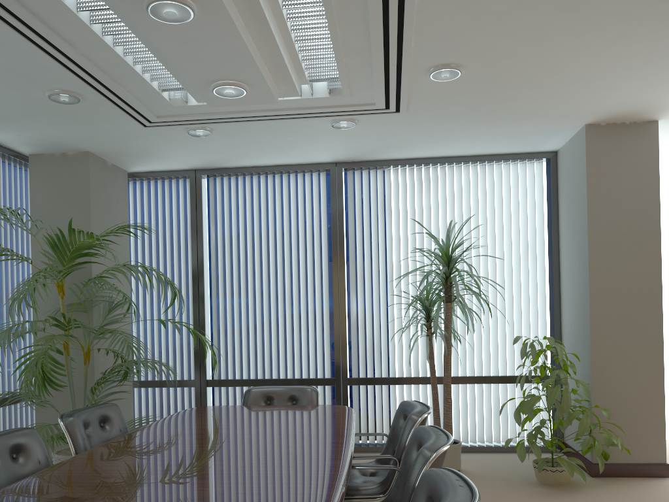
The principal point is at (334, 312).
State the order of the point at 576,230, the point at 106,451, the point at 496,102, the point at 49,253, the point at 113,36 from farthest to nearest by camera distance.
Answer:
the point at 576,230, the point at 49,253, the point at 496,102, the point at 113,36, the point at 106,451

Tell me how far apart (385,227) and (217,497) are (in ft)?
14.1

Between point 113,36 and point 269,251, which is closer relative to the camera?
point 113,36

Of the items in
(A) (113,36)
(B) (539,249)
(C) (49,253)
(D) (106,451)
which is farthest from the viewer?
(B) (539,249)

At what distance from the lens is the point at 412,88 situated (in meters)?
4.07

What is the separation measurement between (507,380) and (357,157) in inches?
108

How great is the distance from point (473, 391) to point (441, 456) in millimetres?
3483

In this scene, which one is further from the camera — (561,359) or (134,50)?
(561,359)

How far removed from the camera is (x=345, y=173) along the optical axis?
6.17 m

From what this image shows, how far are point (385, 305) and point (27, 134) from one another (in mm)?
3646

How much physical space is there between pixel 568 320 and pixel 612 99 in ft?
6.83

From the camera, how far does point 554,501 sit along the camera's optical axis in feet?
14.3

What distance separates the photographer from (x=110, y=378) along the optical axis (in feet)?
15.6

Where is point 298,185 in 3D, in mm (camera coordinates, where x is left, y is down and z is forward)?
(383, -1365, 6195)

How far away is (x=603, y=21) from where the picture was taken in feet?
10.4

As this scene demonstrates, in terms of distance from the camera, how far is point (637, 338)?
4.93 metres

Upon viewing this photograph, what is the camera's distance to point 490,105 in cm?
445

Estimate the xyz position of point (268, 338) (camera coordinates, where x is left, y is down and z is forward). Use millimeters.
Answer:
(706, 279, 6196)

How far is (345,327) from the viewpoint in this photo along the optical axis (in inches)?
237

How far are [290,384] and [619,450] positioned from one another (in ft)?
10.4

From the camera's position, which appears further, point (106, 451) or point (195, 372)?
point (195, 372)

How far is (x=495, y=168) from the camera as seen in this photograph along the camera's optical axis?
6.00 metres

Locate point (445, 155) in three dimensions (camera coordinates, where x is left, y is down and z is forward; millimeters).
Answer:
(-1130, -1595, 5878)
